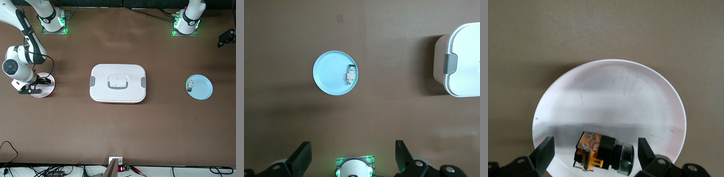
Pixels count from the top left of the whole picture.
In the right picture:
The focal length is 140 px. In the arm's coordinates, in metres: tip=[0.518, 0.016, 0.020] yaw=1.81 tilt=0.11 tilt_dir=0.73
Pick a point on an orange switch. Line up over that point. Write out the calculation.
Orange switch: at (602, 151)
Spot straight below the gripper: (597, 130)
Offset right in the image ~ 0.005 m
Offset up in the image ~ -0.008 m
Image right, in the arm's axes = (cos(yaw), sin(yaw)) = (cos(1.81), sin(1.81)) = (-0.237, 0.972)
Image up, in the arm's axes = (-sin(yaw), cos(yaw)) = (-0.972, -0.237)
Move = offset right * image right + offset up * image up = 0.005 * (-0.237, 0.972) + (-0.008) * (-0.972, -0.237) = (0.007, 0.007) m
Goal = tip + move = (0.518, 0.016) + (0.007, 0.007) = (0.525, 0.023) m
Length of the move = sqrt(0.007**2 + 0.007**2) = 0.010 m
Lined up before the move (within 0.02 m)? 0.010 < 0.02, so yes
